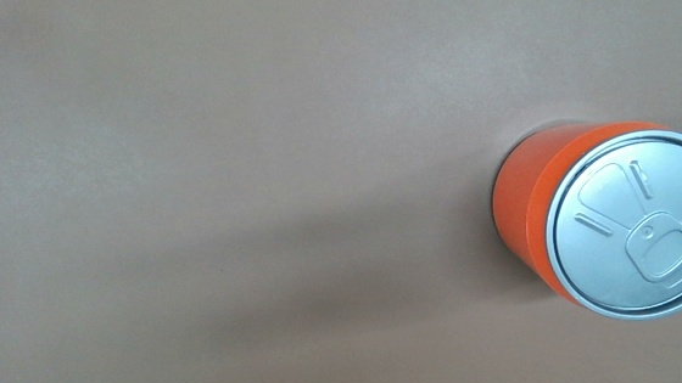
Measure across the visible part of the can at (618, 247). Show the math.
True span ≈ 17.0 cm
Opposite edges: (618, 123), (618, 317)
Span in the image = 317 - 123 = 194 px
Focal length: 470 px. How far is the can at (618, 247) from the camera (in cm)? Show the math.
Depth = focal length * true span / span in the image = 470 * 17.0 / 194 = 41.2 cm
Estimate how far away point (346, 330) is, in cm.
64.6
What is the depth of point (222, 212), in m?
0.611
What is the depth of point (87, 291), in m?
0.641
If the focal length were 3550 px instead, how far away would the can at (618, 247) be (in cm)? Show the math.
Depth = focal length * true span / span in the image = 3550 * 17.0 / 194 = 311.1 cm
